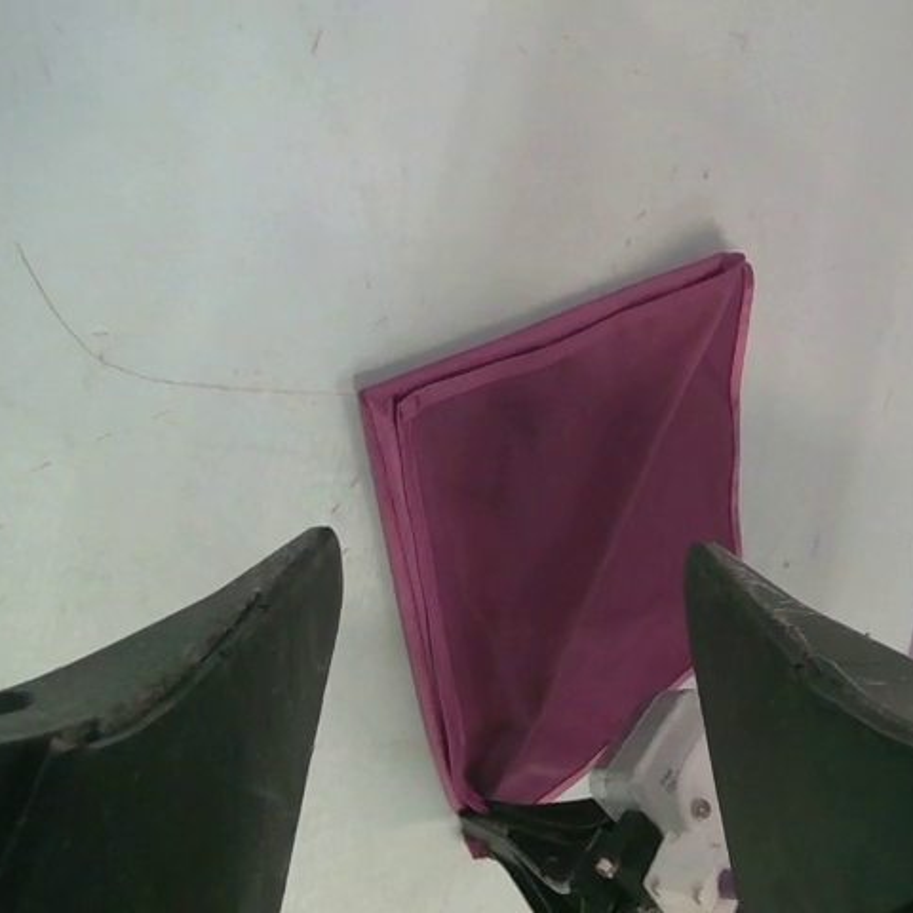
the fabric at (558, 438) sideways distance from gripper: 1.9 cm to the right
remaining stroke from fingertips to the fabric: 15.8 cm
